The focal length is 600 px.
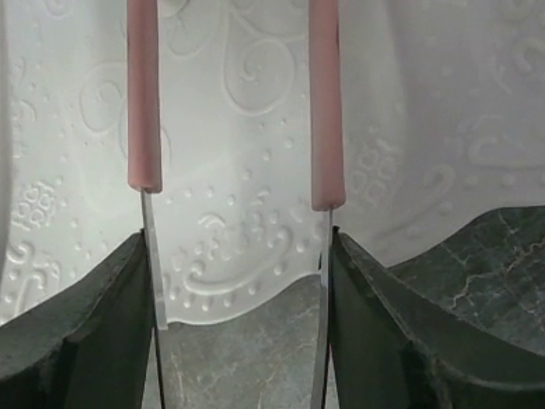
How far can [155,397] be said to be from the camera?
9.09 inches

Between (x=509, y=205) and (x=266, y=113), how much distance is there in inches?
3.27

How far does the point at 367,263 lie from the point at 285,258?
0.06 metres

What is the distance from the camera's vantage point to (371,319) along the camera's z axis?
0.09 meters

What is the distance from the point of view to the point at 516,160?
147 millimetres

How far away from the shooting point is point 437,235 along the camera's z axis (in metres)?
0.15

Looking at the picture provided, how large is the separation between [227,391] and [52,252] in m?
0.10

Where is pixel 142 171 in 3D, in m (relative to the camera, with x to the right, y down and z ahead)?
(-0.030, -0.007, 0.135)

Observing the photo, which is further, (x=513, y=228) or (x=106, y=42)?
(x=106, y=42)

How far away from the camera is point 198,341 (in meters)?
0.22

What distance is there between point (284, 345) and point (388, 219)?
2.44 inches

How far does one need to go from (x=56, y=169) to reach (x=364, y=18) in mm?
143

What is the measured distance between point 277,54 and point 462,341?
13.1 centimetres

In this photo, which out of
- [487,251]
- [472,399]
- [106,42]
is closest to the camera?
[472,399]

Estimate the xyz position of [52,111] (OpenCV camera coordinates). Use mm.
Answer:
(-93, -39, 249)

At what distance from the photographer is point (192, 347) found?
0.22m

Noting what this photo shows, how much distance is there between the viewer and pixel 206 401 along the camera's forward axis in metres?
0.22

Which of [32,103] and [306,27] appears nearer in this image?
[306,27]

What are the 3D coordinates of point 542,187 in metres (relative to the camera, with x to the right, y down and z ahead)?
(0.062, -0.004, 0.140)

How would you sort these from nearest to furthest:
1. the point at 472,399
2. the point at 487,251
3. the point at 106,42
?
the point at 472,399 → the point at 487,251 → the point at 106,42

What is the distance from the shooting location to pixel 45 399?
6.4 centimetres

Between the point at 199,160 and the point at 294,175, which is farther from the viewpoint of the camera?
the point at 199,160

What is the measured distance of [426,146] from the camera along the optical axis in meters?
0.16
